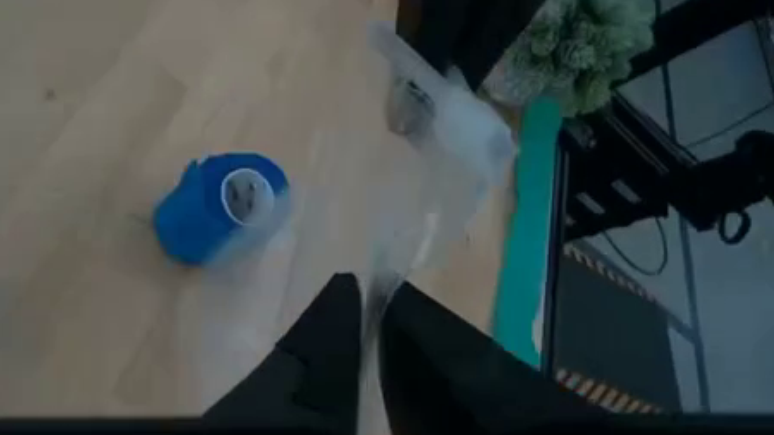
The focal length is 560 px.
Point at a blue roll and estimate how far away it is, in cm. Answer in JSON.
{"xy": [226, 202], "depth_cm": 26.9}
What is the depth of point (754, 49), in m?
3.918
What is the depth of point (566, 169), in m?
0.566
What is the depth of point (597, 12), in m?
0.430
